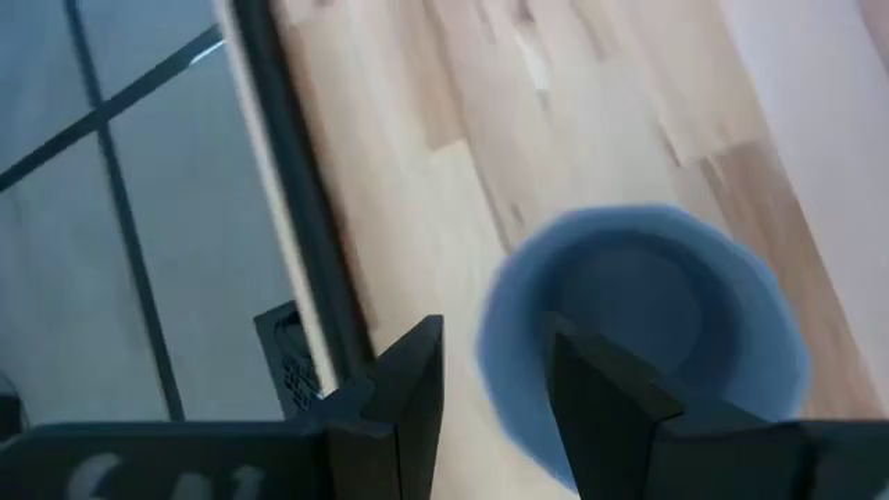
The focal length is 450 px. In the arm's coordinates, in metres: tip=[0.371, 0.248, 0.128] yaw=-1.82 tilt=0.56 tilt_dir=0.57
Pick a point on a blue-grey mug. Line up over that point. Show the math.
Blue-grey mug: at (628, 268)
Where the gripper would land: (578, 298)
Offset right in the picture ≈ 0.024 m
Offset up in the picture ≈ 0.014 m
Picture right, in the arm's axes = (cos(yaw), sin(yaw)) = (cos(-1.82), sin(-1.82)) = (-0.247, -0.969)
Picture up, in the arm's axes = (-sin(yaw), cos(yaw)) = (0.969, -0.247)
Move = offset right × picture right + offset up × picture up = 0.024 × (-0.247, -0.969) + 0.014 × (0.969, -0.247) = (0.008, -0.027) m
Target = tip + move = (0.371, 0.248) + (0.008, -0.027) = (0.379, 0.221) m
Distance to move = √(0.008² + (-0.027)²) = 0.028 m
Lined up already (within 0.02 m)? 0.028 ≥ 0.02, so no
